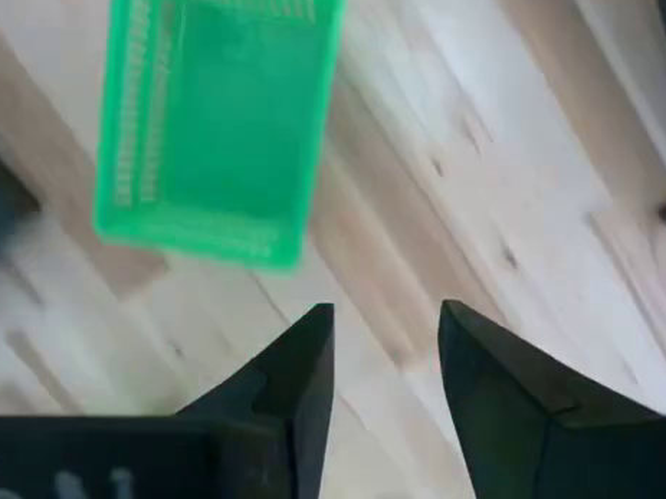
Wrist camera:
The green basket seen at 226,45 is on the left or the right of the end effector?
Should be left.
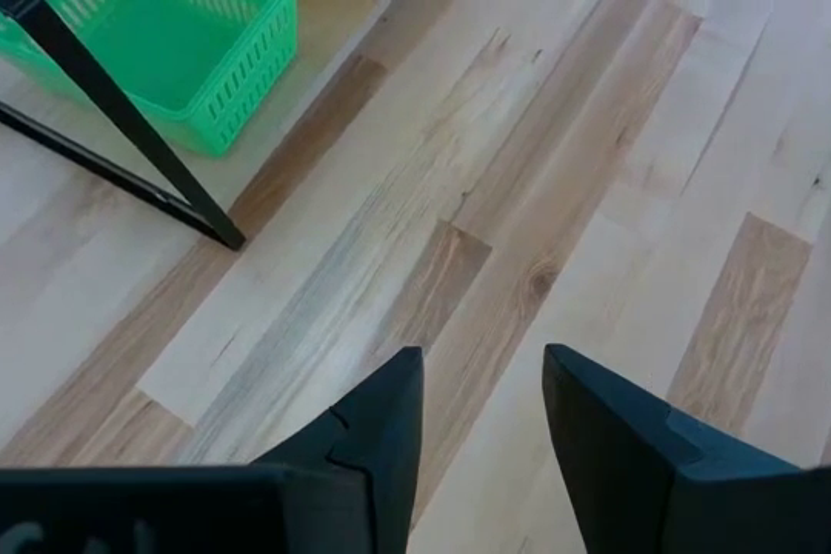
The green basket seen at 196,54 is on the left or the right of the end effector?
Should be left.
